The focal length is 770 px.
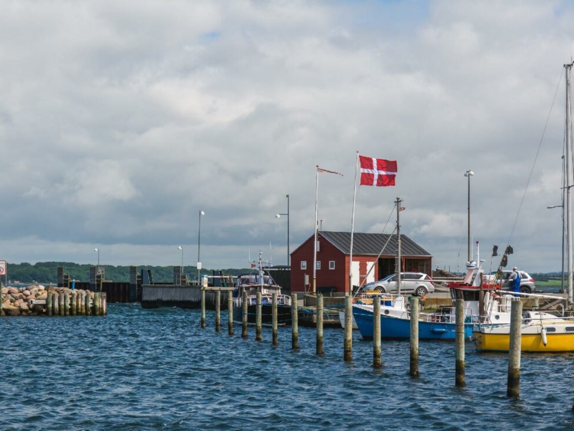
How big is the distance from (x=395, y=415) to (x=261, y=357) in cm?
1529

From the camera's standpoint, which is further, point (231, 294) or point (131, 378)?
point (231, 294)

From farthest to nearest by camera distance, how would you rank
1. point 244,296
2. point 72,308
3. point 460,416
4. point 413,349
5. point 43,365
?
point 72,308 > point 244,296 > point 43,365 > point 413,349 > point 460,416

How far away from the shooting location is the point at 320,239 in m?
74.1

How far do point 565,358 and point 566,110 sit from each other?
13.8 meters

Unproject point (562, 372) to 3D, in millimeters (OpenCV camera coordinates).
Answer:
(11175, 6372, 30921)

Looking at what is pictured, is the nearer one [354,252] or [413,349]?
[413,349]

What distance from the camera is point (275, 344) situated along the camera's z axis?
41737 mm

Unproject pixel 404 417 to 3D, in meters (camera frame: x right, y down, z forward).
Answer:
(3.46, 5.95, 22.53)

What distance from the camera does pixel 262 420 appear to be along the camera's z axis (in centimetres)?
2263

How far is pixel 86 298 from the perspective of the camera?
66459 mm

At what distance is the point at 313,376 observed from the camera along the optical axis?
101 ft

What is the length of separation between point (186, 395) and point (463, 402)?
947 cm

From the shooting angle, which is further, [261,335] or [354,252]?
[354,252]

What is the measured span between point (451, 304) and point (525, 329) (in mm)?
19438

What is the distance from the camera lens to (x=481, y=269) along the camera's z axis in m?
40.6

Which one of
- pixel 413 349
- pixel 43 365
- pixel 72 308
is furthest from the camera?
pixel 72 308

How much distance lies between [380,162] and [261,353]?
60.6ft

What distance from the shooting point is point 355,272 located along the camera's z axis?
72.1 meters

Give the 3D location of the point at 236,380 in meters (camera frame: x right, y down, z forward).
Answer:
(-2.00, 6.51, 30.25)

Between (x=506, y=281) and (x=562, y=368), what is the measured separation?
12.1m

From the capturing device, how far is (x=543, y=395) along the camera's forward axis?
84.3 feet

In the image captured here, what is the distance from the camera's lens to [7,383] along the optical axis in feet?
96.7
